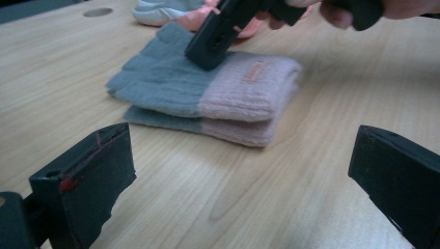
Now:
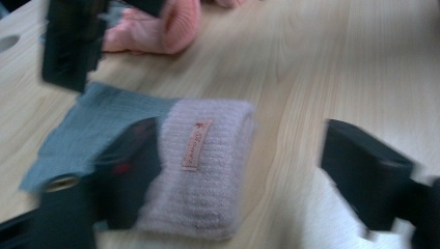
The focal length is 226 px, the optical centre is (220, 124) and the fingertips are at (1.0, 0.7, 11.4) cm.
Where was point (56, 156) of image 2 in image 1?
[137, 71]
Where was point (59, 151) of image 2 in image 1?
[140, 68]
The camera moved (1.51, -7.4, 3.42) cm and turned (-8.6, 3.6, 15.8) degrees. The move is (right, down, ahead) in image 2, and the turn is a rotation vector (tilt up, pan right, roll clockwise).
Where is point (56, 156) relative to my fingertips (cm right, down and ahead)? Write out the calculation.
Match in image 1: (137, 71)
Lens distortion: small
Corrected for the turn = (137, 71) rotated by (8.6, -3.6, -15.8) degrees = (100, 61)
Shift in y = 61 - 156 = -95 px
Pixels from centre = 61 - 124 = -63 px
Depth = (focal length * move down - pixels from centre * move ahead) / shift = (226 * (-7.4) - (-63) * 3.42) / (-95) = (-1672.4 - (-215.46)) / (-95) = -1456.94 / (-95) = 15.3 cm
Right of the camera = (x - centre x) * depth / focal length = (56 - 220) * 15.3 / 226 = -11.1 cm
Down from the camera = (y - centre y) * depth / focal length = (156 - 124) * 15.3 / 226 = 2.2 cm
Offset = (right, down, depth) - fingertips = (-11.1, 2.2, 15.3) - (1.0, 0.7, 11.4) = (-12.1, 1.5, 3.9) cm
If I closed now, would that point be between the fingertips? no
